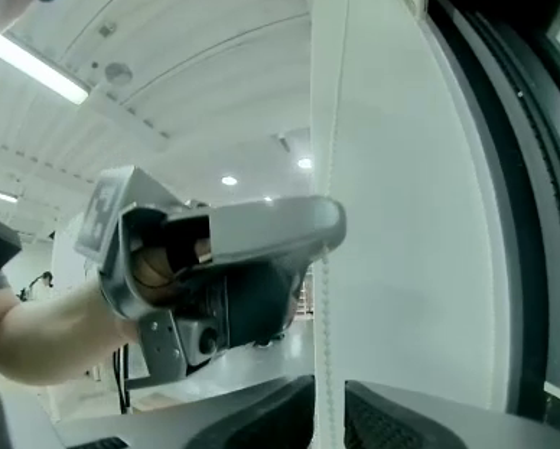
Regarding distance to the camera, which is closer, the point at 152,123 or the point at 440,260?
the point at 440,260

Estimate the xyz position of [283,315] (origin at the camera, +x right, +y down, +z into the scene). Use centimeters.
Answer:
(0.1, 6.4, 14.7)

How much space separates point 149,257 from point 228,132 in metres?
2.063

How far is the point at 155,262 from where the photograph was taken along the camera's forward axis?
0.424 feet

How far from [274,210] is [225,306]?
78 mm

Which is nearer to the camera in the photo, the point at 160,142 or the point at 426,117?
the point at 426,117

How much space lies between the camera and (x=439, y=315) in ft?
0.602

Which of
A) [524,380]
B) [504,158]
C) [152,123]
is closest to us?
[524,380]

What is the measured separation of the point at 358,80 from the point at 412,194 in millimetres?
225

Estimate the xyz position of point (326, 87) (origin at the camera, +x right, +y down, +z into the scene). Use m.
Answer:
(0.069, -0.236, 0.351)

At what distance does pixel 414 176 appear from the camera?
9.69 inches

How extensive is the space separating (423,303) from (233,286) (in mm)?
202

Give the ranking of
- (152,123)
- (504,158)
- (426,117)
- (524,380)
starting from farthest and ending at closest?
(152,123)
(426,117)
(504,158)
(524,380)

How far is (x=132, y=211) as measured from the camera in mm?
115

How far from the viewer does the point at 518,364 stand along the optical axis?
111 mm

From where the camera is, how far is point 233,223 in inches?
4.59

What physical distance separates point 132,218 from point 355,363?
0.821 ft

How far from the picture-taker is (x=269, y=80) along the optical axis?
1626mm

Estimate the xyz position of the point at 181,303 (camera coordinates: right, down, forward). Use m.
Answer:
(-0.066, 0.048, 0.135)

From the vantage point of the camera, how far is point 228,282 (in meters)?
0.145

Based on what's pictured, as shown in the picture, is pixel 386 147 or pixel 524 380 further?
pixel 386 147

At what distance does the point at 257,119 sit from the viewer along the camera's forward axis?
1.877 metres

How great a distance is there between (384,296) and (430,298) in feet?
0.178
